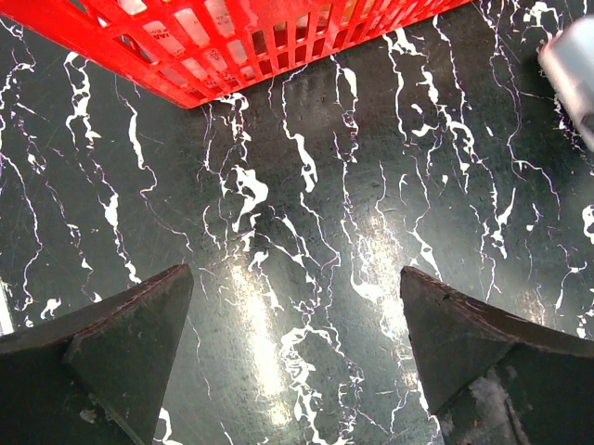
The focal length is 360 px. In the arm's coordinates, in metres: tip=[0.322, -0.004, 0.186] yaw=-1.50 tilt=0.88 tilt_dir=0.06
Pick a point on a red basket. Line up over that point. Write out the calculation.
Red basket: pixel (192, 51)
Where the gripper would land: (292, 249)
Gap right in the picture ≈ -0.058 m
Gap up in the picture ≈ 0.117 m
Picture right, in the arm's axes = (cos(yaw), sin(yaw)) = (cos(-1.50), sin(-1.50)) = (0.071, -0.997)
Picture up, in the arm's axes = (-sin(yaw), cos(yaw)) = (0.997, 0.071)
Move = gap right · picture right + gap up · picture up = -0.058 · (0.071, -0.997) + 0.117 · (0.997, 0.071) = (0.113, 0.066) m
New position = tip + move = (0.322, -0.004) + (0.113, 0.066) = (0.435, 0.062) m
Length of the move = √(0.113² + 0.066²) = 0.131 m
Lined up before moving (within 0.02 m)? 0.131 ≥ 0.02, so no
